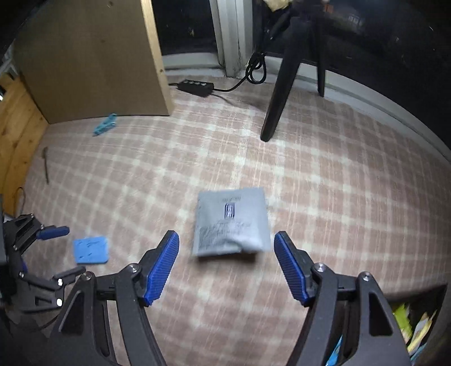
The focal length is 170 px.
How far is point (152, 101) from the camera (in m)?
0.231
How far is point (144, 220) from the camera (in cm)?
20.1
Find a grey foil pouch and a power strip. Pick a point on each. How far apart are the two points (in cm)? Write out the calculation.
Grey foil pouch: at (231, 222), depth ≈ 16.9 cm
Power strip: at (197, 86), depth ≈ 25.3 cm
Difference across the image ≈ 21.4 cm
Depth difference = 25.3 − 16.9 = 8.4 cm
Distance = √(difference across the image² + depth difference²) = √(21.4² + 8.4²) = 23.0 cm
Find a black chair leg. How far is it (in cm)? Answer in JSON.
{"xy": [279, 93], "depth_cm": 16.7}
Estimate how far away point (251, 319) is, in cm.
15.1
